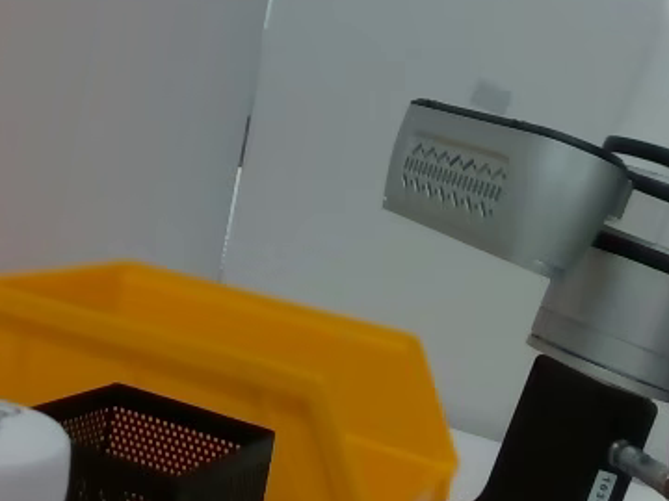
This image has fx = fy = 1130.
I'd like to know which is nearer the camera: the point at (381, 407) or the point at (586, 438). Answer: point at (586, 438)
I'd like to know which is nearer the camera: the point at (249, 205) or the point at (335, 440). Answer: point at (335, 440)
I'd like to know which is nearer the camera: the point at (383, 117) or the point at (647, 388). Answer: point at (647, 388)
Where along the depth axis is the point at (549, 422), counting from the camera (m)? Answer: 0.403
